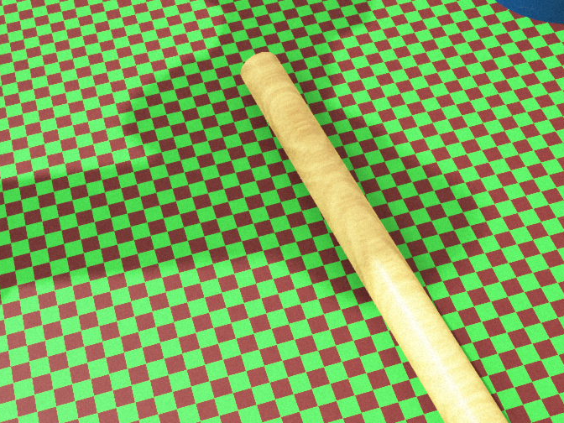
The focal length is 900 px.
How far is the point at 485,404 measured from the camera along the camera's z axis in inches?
16.01

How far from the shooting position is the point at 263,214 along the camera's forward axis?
19.69 inches

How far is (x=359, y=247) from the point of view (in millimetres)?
459

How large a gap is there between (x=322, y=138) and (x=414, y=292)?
109 mm

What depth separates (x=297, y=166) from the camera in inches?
19.67

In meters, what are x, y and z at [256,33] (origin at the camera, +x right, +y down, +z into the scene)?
(-0.017, -0.116, 0.584)

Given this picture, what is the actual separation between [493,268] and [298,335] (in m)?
0.11

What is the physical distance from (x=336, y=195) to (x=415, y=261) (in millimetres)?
55

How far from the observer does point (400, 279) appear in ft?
1.46

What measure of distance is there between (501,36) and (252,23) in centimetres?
16.1

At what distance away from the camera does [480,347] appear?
17.74 inches

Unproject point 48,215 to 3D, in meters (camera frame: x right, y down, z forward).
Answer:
(-0.132, 0.002, 0.502)

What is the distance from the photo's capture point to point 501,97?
1.797 ft

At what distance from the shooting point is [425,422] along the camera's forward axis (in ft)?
1.41

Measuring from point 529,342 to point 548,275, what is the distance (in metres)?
0.04

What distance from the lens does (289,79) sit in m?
0.53

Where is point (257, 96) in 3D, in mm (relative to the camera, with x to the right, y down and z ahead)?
(-15, -68, 529)
